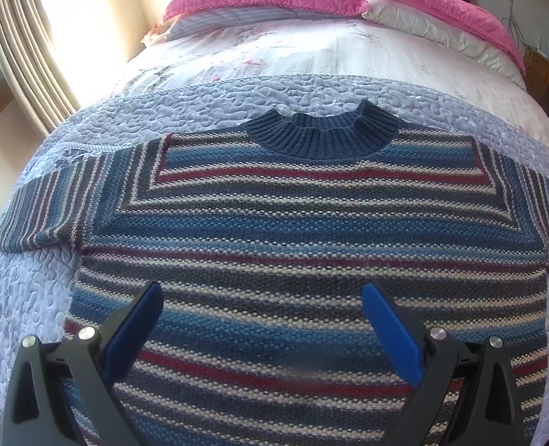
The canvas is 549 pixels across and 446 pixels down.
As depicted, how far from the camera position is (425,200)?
7.92 inches

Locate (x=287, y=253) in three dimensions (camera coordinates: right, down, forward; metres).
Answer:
(0.011, 0.025, 0.195)

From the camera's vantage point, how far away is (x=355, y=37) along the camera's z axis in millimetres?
414

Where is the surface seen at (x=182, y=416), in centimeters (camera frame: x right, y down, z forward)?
(-6.6, 14.5, 12.8)

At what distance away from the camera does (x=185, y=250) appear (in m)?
0.210

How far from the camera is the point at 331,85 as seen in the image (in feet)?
1.062

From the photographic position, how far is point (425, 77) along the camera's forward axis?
0.345m

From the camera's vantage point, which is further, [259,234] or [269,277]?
[259,234]

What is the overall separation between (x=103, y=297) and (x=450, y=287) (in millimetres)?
320

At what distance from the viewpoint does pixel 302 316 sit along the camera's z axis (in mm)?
165

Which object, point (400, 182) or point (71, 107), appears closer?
point (400, 182)

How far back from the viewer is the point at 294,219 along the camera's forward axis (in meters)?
0.213

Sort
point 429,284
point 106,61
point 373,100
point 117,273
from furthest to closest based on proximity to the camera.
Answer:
point 106,61
point 373,100
point 117,273
point 429,284

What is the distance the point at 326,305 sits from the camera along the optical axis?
6.53 inches

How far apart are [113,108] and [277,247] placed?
46.9 centimetres

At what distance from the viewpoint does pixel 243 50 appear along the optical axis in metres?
0.424

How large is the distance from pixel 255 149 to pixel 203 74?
0.269 meters

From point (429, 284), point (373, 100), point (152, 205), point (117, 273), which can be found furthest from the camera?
point (373, 100)

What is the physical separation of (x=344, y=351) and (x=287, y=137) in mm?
230

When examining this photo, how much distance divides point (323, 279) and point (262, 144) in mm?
173

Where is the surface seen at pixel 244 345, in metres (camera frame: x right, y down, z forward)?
(-0.021, 0.088, 0.158)

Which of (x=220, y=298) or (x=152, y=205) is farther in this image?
(x=152, y=205)

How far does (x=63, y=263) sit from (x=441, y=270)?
414 mm
